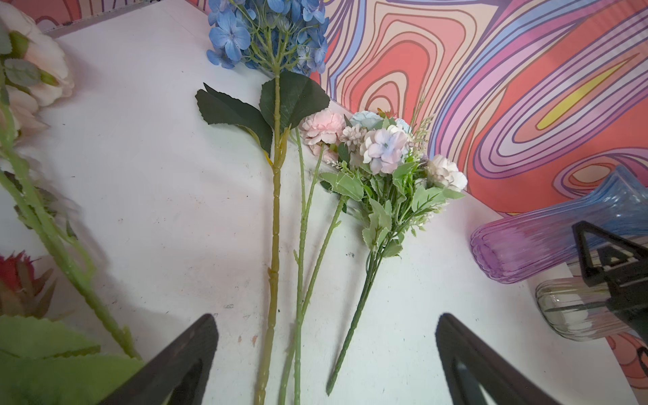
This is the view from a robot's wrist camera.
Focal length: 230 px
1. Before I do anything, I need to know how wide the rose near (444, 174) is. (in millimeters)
33 mm.
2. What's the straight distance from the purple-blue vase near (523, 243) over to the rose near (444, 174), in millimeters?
231 mm.
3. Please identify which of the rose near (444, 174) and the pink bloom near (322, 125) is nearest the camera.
The rose.
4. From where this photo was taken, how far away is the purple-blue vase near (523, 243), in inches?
14.8 in.
